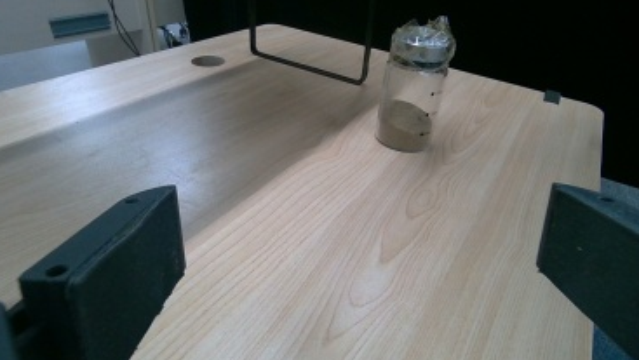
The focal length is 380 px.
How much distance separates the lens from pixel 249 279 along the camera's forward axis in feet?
1.010

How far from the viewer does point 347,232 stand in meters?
0.364

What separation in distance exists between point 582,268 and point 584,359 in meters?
0.254

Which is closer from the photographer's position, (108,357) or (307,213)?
(108,357)

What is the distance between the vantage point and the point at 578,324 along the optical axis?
11.61 inches

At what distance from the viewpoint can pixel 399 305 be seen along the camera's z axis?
29.8cm

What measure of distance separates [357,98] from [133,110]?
0.347 meters

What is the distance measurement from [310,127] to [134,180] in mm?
239

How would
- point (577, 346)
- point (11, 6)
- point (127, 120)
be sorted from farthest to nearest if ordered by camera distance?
point (11, 6)
point (127, 120)
point (577, 346)

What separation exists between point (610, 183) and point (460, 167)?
132.2cm

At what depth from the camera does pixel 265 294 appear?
0.296 m

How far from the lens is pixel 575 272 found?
3.31 inches

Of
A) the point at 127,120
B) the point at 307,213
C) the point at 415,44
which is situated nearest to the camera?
the point at 307,213

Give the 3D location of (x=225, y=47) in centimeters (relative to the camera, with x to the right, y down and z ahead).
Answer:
(-20.2, -28.5, 81.2)

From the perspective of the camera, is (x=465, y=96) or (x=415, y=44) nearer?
(x=415, y=44)

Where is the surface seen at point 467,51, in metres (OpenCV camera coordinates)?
(0.498, -0.434, 1.271)

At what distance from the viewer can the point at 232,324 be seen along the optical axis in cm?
27.3

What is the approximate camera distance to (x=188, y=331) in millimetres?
265

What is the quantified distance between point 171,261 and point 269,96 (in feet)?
1.807

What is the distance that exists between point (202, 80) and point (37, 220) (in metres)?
0.372

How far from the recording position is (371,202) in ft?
1.331

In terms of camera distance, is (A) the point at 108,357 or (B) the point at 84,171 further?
(B) the point at 84,171

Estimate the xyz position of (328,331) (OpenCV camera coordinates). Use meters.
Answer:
(0.006, 0.109, 0.274)
